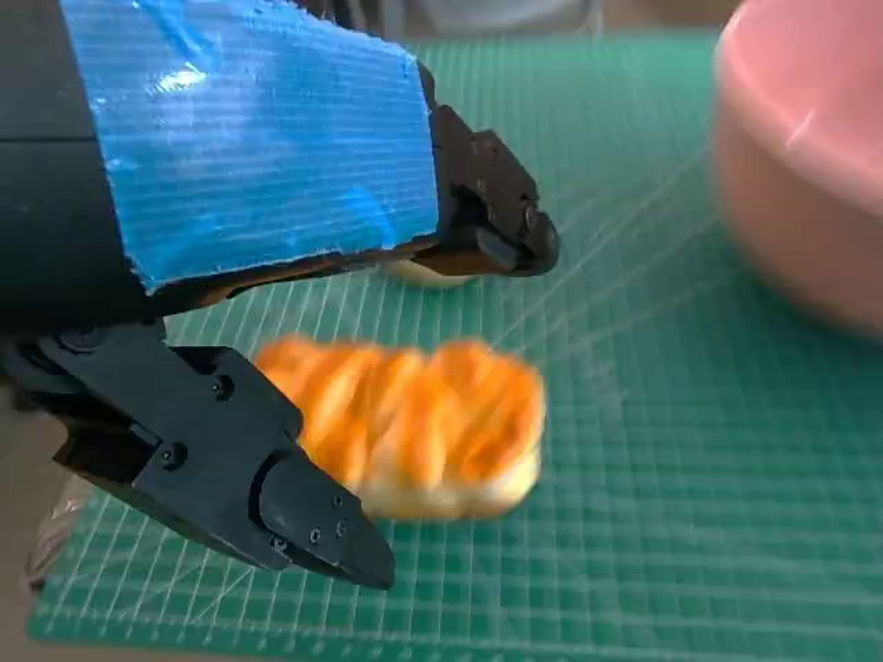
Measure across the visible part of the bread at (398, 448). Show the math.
Actual span: about 5.7 cm
Opposite edges: (398, 517), (400, 349)
Span in pixels = sqrt((400 - 398)^2 + (517 - 349)^2) = 168 px
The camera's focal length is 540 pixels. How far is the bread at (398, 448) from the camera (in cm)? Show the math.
Depth = focal length * actual span / span in pixels = 540 * 5.7 / 168 = 18.3 cm
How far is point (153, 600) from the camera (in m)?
0.18
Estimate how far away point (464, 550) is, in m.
0.19
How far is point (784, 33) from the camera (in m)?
0.24
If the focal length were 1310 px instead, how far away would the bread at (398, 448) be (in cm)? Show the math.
Depth = focal length * actual span / span in pixels = 1310 * 5.7 / 168 = 44.4 cm
